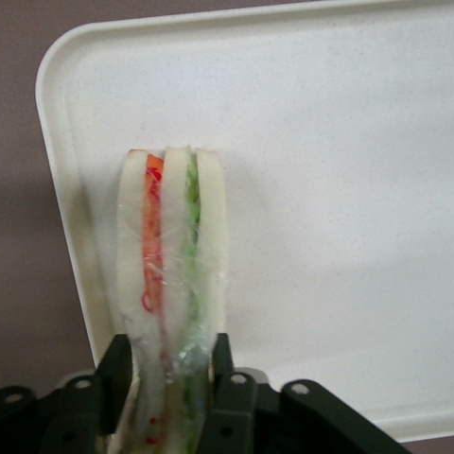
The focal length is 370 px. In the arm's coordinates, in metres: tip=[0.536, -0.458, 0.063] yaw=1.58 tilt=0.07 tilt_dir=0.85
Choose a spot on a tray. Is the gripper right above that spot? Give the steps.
Tray: pixel (359, 120)
Spot straight below the gripper: (191, 349)
Offset right in the picture ≈ 0.094 m
Offset up in the picture ≈ 0.102 m
Picture right, in the arm's axes = (cos(yaw), sin(yaw)) = (cos(1.58), sin(1.58)) = (-0.009, 1.000)
Picture up, in the arm's axes = (-sin(yaw), cos(yaw)) = (-1.000, -0.009)
Move = offset right × picture right + offset up × picture up = 0.094 × (-0.009, 1.000) + 0.102 × (-1.000, -0.009) = (-0.103, 0.093) m
Goal = tip + move = (0.536, -0.458) + (-0.103, 0.093) = (0.433, -0.365) m
Distance to move = √((-0.103)² + 0.093²) = 0.139 m
Lined up (within 0.02 m)? 0.139 ≥ 0.02, so no
